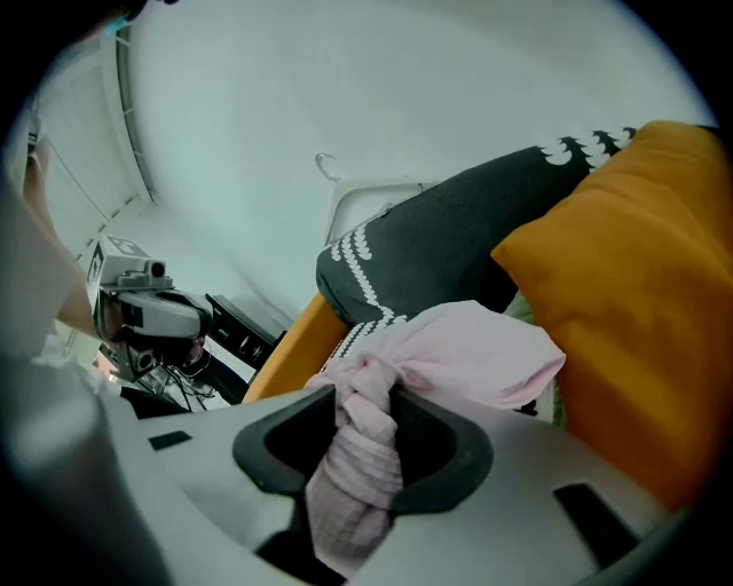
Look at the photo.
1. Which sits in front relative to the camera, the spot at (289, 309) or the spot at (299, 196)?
The spot at (299, 196)
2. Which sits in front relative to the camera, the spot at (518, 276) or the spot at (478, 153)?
The spot at (518, 276)
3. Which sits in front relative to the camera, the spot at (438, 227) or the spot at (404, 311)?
The spot at (438, 227)
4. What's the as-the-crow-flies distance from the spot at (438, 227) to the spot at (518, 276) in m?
0.193 meters
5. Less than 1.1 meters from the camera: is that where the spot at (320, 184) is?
Yes
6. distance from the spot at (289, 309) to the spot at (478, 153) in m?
1.306 meters
